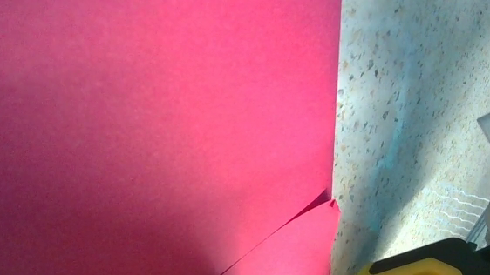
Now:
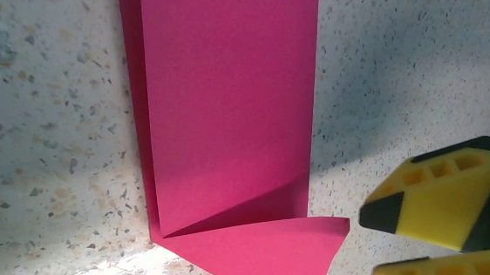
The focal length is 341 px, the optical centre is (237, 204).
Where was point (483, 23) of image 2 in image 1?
out of view
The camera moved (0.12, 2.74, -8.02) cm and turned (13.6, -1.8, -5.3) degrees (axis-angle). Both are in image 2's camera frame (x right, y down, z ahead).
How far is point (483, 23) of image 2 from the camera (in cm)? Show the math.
In image 1: out of view, so can't triangulate
Estimated depth ~ 31.5 cm
